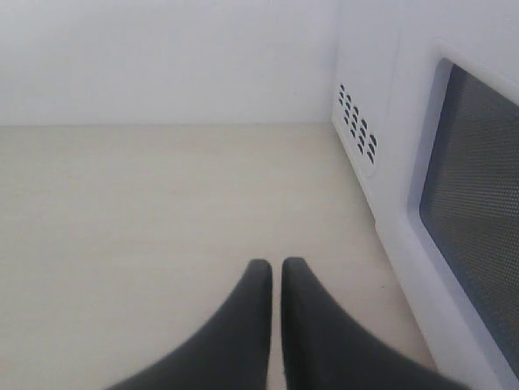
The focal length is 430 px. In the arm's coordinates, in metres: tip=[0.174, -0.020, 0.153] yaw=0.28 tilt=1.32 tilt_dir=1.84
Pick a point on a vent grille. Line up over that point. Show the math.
Vent grille: pixel (363, 142)
Where the gripper would land: below the image
Error right in the image: about 0.097 m
Error up in the image: about 0.332 m
Image right, in the arm's axes = (cos(yaw), sin(yaw)) = (cos(0.28), sin(0.28)) = (0.961, 0.276)
Image up, in the arm's axes = (-sin(yaw), cos(yaw)) = (-0.276, 0.961)
Move = error right * image right + error up * image up = 0.097 * (0.961, 0.276) + 0.332 * (-0.276, 0.961) = (0.002, 0.346) m
Goal = tip + move = (0.174, -0.020) + (0.002, 0.346) = (0.176, 0.326) m
Distance to move = sqrt(0.002^2 + 0.346^2) = 0.346 m
Lined up to begin with (within 0.02 m)? 0.346 >= 0.02, so no
